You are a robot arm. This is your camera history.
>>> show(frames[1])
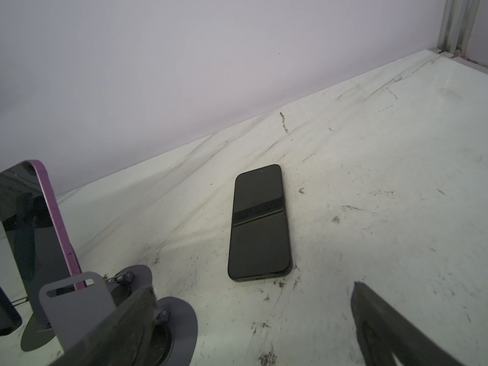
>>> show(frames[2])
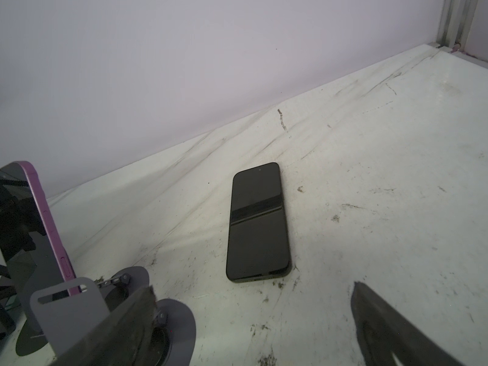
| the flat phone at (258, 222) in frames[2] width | 7.2 cm. |
